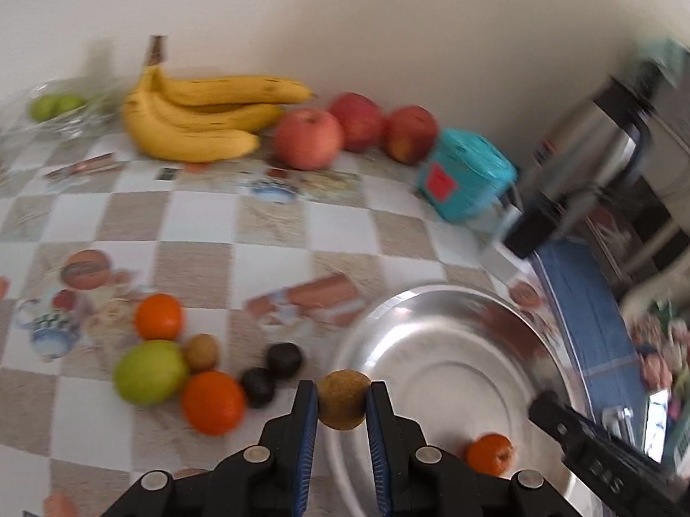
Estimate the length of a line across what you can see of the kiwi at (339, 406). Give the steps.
Actual size ≈ 2.4 cm
Opposite edges: (335, 430), (346, 369)
Size in the image = √((346 − 335)² + (430 − 369)²) = 62 px
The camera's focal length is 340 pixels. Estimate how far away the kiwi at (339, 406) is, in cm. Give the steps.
Distance from the camera = focal length × actual size ÷ size in the image = 340 × 2.4 ÷ 62 = 13.2 cm
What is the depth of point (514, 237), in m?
0.313
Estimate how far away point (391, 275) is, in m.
0.297
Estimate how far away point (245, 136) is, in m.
0.309
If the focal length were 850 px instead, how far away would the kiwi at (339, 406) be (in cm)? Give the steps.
Distance from the camera = focal length × actual size ÷ size in the image = 850 × 2.4 ÷ 62 = 32.9 cm
